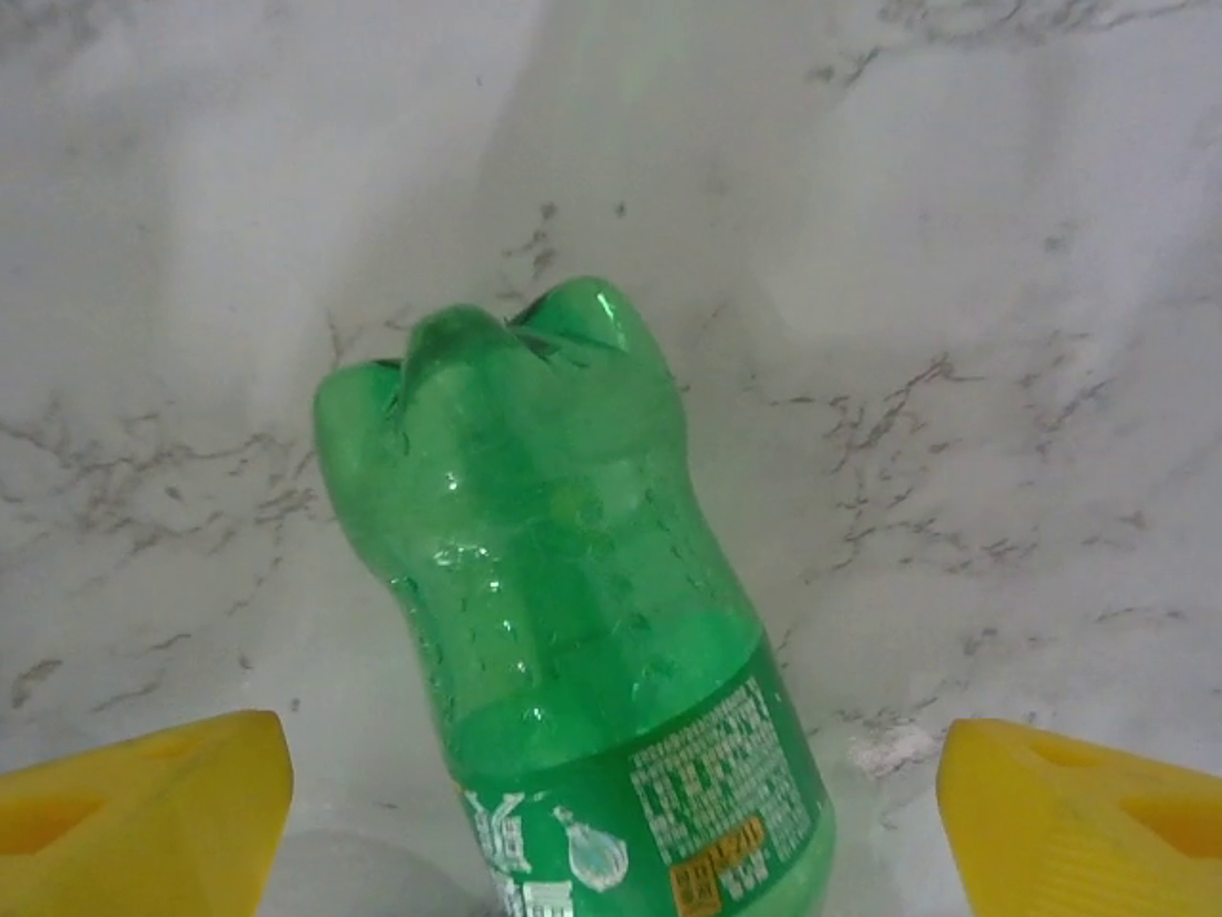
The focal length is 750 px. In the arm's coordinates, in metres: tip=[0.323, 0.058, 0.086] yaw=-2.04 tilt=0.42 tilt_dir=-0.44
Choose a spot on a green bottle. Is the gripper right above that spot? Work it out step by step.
Green bottle: pixel (634, 772)
Spot straight below the gripper: (617, 713)
Gap right in the picture ≈ 0.002 m
Gap up in the picture ≈ -0.008 m
Picture right, in the arm's axes = (cos(yaw), sin(yaw)) = (cos(-2.04), sin(-2.04)) = (-0.452, -0.892)
Picture up, in the arm's axes = (-sin(yaw), cos(yaw)) = (0.892, -0.452)
Move = gap right × picture right + gap up × picture up = 0.002 × (-0.452, -0.892) + (-0.008) × (0.892, -0.452) = (-0.008, 0.002) m
New position = tip + move = (0.323, 0.058) + (-0.008, 0.002) = (0.315, 0.060) m
Distance to move = √((-0.008)² + 0.002²) = 0.008 m
Lined up (within 0.02 m)? 0.008 < 0.02, so yes
